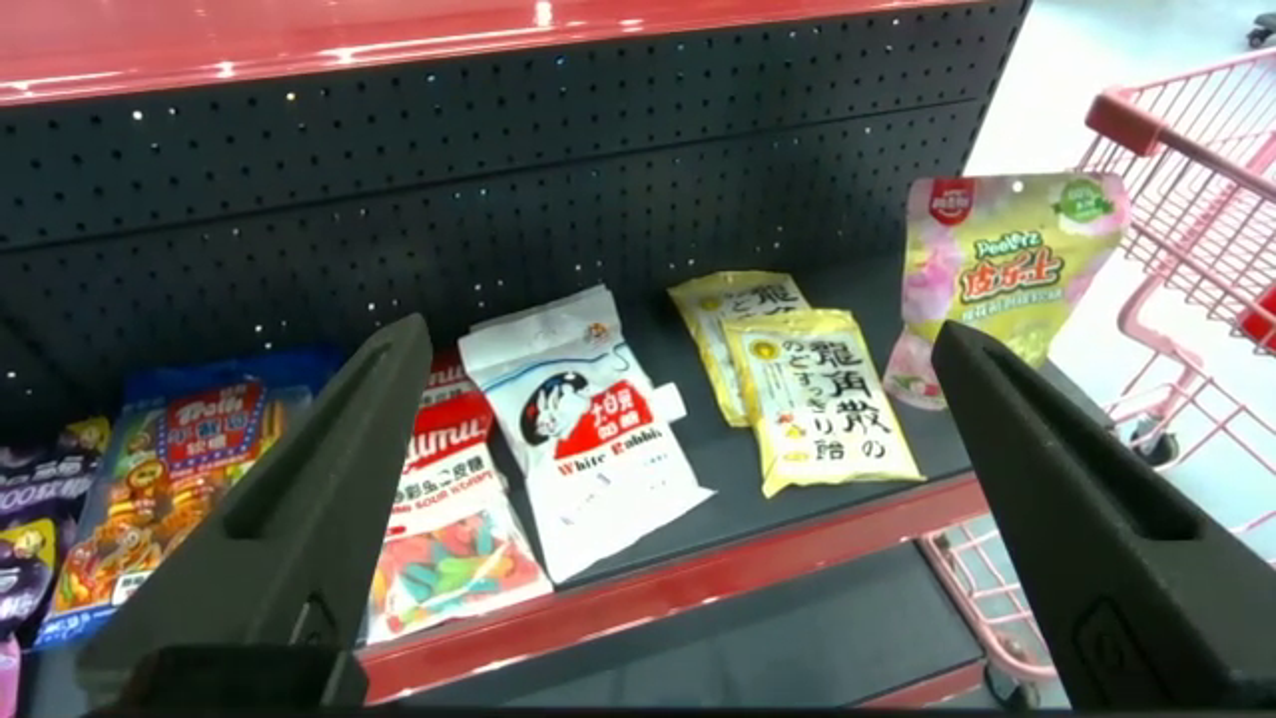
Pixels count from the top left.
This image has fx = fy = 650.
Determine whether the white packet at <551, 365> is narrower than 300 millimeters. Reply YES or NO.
YES.

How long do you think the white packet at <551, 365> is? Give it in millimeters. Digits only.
215

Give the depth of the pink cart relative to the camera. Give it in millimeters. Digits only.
519

